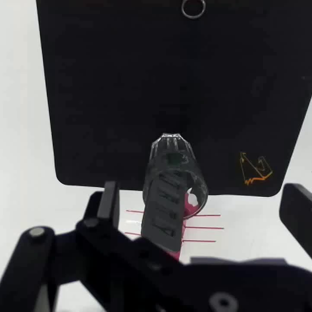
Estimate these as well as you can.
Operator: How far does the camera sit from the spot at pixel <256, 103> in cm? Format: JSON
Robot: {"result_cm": 43}
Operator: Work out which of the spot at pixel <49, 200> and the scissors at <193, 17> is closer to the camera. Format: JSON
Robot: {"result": "scissors at <193, 17>"}
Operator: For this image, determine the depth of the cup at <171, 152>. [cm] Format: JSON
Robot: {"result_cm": 40}
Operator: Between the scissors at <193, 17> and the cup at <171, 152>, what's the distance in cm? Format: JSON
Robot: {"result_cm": 17}
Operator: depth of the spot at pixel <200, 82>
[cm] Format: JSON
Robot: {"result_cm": 41}
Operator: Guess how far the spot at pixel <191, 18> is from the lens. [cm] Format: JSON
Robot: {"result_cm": 37}
